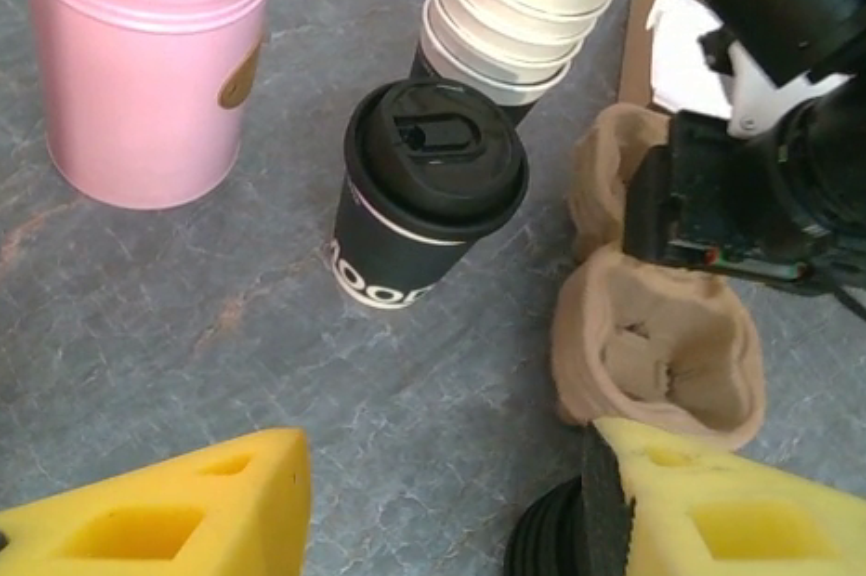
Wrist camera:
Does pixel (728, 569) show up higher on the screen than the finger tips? No
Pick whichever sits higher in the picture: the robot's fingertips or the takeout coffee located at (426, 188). The takeout coffee located at (426, 188)
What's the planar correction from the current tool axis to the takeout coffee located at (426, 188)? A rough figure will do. 8 millimetres to the left and 65 millimetres down
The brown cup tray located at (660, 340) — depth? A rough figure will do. About 421 millimetres
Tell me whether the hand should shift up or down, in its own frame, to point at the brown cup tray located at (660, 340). Down
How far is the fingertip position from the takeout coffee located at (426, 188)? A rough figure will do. About 224 millimetres
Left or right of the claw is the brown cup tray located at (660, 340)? Right
